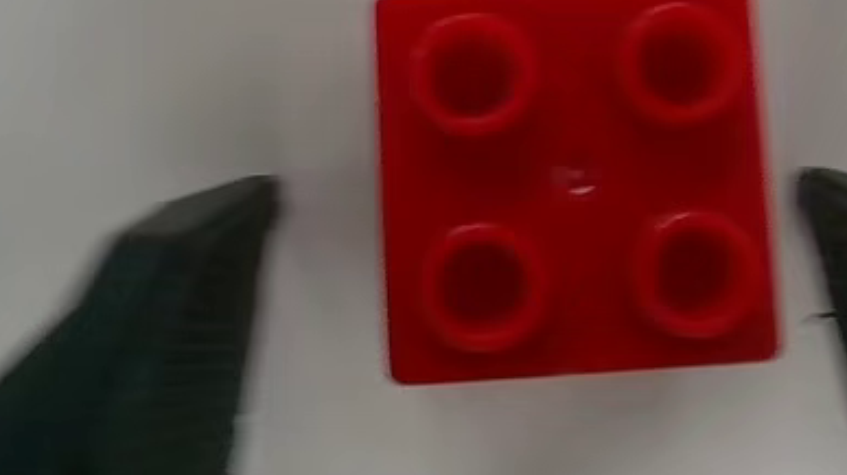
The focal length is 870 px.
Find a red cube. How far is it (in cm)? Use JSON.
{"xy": [570, 130], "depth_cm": 9.0}
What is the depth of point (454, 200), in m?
0.090
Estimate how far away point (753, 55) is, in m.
0.091
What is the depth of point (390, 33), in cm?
9.1
